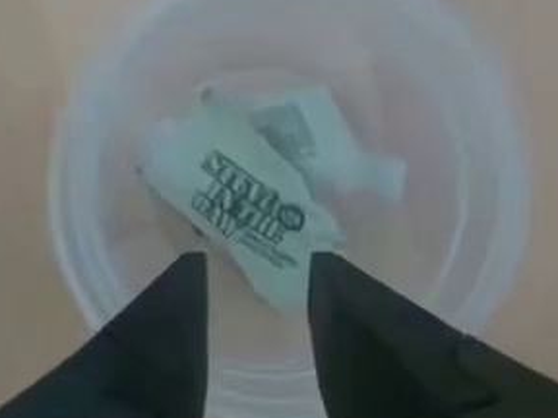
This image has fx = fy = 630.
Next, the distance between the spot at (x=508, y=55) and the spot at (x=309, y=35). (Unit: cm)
6.3 cm
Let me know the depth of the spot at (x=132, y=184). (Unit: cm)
18.2 cm
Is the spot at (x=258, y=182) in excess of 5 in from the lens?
yes
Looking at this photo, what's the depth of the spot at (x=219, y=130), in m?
0.179 m
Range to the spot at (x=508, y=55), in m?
0.202 m
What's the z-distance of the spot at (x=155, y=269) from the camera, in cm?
18.5 cm
